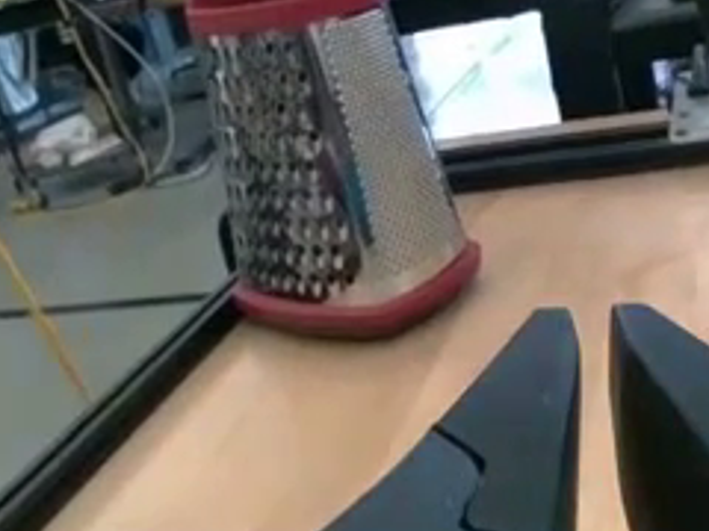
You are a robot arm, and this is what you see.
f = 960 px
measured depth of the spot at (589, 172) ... 716 mm
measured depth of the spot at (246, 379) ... 555 mm
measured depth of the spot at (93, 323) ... 2798 mm
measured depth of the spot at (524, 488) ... 66 mm
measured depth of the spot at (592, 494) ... 381 mm
